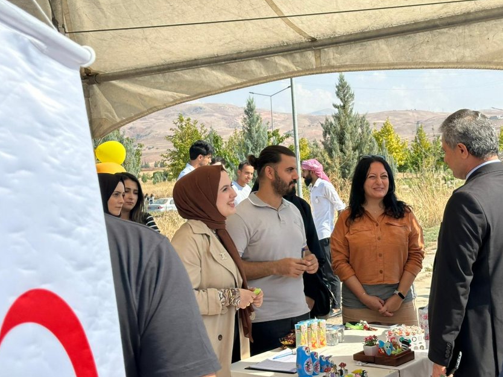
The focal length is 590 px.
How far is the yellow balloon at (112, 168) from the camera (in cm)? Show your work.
Opposite edges: (96, 167), (125, 169)
True size ≈ 21.9 cm
Size in pixels = √((125 − 96)² + (169 − 167)²) = 29 px
Depth = focal length × true size / size in pixels = 590 × 21.9 / 29 = 445.6 cm
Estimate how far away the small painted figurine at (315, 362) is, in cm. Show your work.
Opposite edges: (314, 351), (317, 375)
True size ≈ 11.8 cm
Size in pixels = √((317 − 314)² + (375 − 351)²) = 24 px
Depth = focal length × true size / size in pixels = 590 × 11.8 / 24 = 290.1 cm
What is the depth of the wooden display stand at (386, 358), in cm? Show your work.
Opposite edges: (353, 360), (414, 357)
True size ≈ 30.8 cm
Size in pixels = √((414 − 353)² + (360 − 357)²) = 61 px
Depth = focal length × true size / size in pixels = 590 × 30.8 / 61 = 297.9 cm
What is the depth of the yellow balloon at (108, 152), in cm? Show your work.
Opposite edges: (94, 152), (126, 152)
True size ≈ 27.6 cm
Size in pixels = 126 − 94 = 32 px
Depth = focal length × true size / size in pixels = 590 × 27.6 / 32 = 508.9 cm
